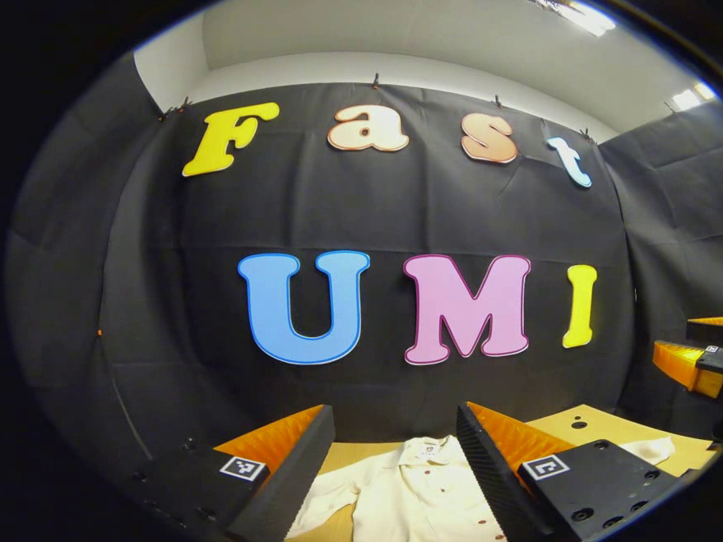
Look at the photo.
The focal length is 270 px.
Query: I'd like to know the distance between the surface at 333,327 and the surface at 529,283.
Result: Roughly 56.8 cm in a straight line.
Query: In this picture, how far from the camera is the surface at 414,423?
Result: Close to 62.3 cm.
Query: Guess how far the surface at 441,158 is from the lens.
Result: I'd estimate 69.0 cm.
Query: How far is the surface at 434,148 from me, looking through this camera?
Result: It's roughly 69.4 cm from the lens.
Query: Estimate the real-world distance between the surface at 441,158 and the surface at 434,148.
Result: Close to 4.4 cm.
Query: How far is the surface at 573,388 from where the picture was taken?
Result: That's 60.6 cm.
